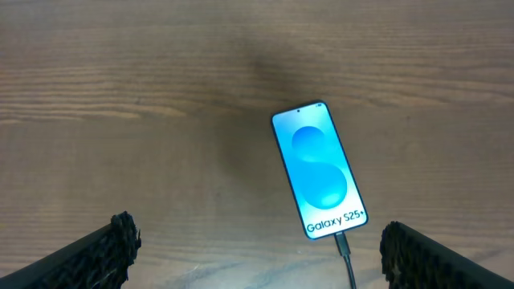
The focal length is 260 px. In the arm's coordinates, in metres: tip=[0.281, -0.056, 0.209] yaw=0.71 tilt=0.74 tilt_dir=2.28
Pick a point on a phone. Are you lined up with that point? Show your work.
Phone: pixel (331, 208)
Going straight down, the gripper lands at: (257, 226)
Gap right in the picture ≈ 0.084 m
Gap up in the picture ≈ 0.021 m
Picture right, in the arm's axes = (cos(yaw), sin(yaw)) = (cos(0.71), sin(0.71)) = (0.758, 0.652)
Picture up, in the arm's axes = (-sin(yaw), cos(yaw)) = (-0.652, 0.758)
Move = gap right × picture right + gap up × picture up = 0.084 × (0.758, 0.652) + 0.021 × (-0.652, 0.758) = (0.050, 0.071) m
New position = tip + move = (0.281, -0.056) + (0.050, 0.071) = (0.331, 0.015) m
Length of the move = √(0.050² + 0.071²) = 0.087 m
Lined up (within 0.02 m)? 0.087 ≥ 0.02, so no
